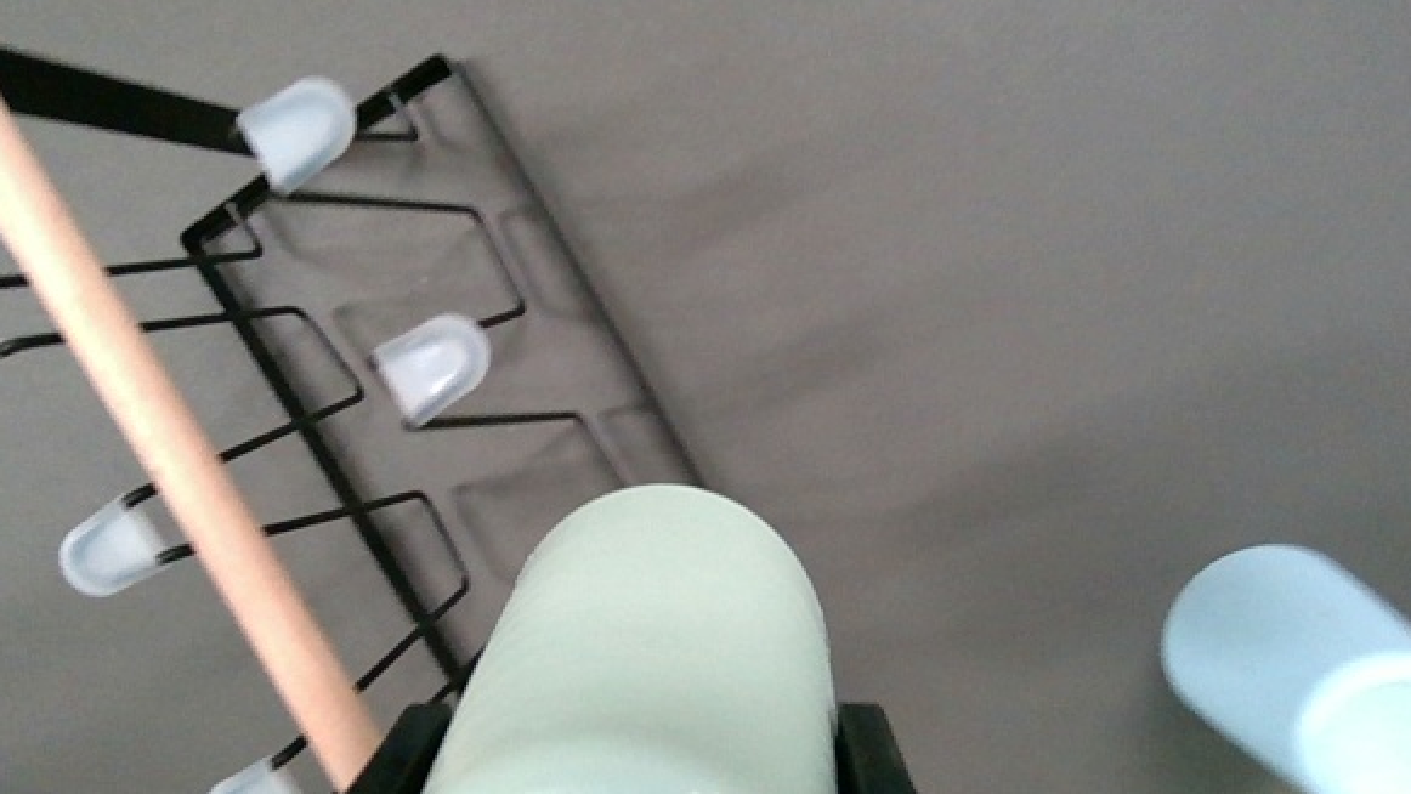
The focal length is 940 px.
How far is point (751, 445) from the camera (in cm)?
36.9
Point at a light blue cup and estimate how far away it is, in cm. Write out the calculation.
Location: (1312, 681)
Endpoints: (1266, 766), (1390, 604)
Apparent span = sqrt((1390 - 1266)^2 + (766 - 604)^2) = 204 px
True span: about 6.7 cm
Depth = focal length * true span / apparent span = 940 * 6.7 / 204 = 30.9 cm
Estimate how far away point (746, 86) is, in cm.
34.7
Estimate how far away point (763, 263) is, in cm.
35.7
